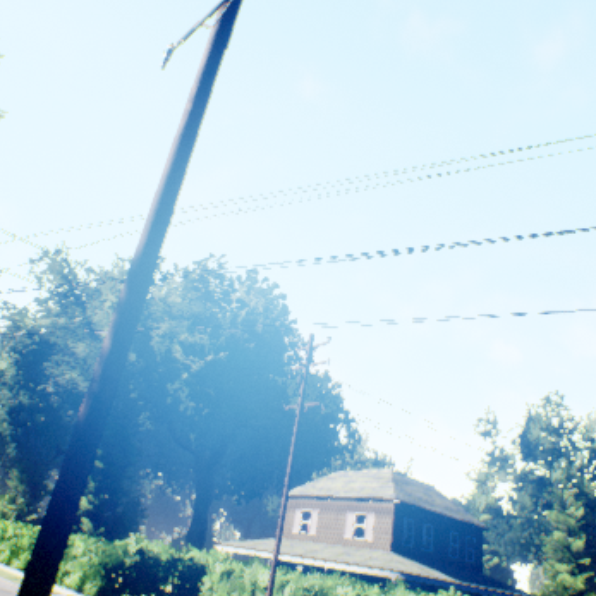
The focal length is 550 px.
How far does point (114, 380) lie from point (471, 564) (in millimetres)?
39647

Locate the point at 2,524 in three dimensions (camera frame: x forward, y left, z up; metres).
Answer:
(44.41, 23.67, -18.26)

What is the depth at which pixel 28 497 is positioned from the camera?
72.5m

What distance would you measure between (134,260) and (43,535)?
2345 mm

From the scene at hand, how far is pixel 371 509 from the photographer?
3466cm

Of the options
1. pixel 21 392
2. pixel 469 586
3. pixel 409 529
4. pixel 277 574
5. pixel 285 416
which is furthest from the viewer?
pixel 21 392

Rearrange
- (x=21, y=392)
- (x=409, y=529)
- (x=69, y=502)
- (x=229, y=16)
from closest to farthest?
1. (x=69, y=502)
2. (x=229, y=16)
3. (x=409, y=529)
4. (x=21, y=392)

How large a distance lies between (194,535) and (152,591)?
3507cm

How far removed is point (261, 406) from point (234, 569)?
42.9m

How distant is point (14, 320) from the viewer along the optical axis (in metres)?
70.0

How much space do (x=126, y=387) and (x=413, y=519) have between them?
46.3 meters

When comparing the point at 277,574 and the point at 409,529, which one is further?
the point at 409,529

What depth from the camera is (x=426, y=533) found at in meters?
42.3

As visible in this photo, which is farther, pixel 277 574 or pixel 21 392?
pixel 21 392

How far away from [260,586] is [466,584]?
15.9 metres

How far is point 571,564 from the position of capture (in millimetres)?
67116

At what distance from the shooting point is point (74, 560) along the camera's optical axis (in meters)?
32.9

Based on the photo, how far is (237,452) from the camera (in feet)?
218

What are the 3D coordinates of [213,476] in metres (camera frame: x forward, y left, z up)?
(70.09, 10.70, -22.87)

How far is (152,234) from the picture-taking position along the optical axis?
518 centimetres

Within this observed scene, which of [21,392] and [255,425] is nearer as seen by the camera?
[255,425]

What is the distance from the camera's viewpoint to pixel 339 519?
119ft

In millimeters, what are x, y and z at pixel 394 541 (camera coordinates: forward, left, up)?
(32864, -5756, -14678)
